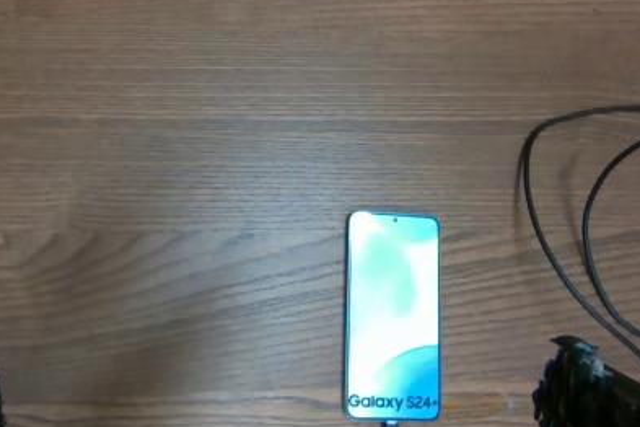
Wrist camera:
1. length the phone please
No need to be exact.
I'd say 0.16 meters.
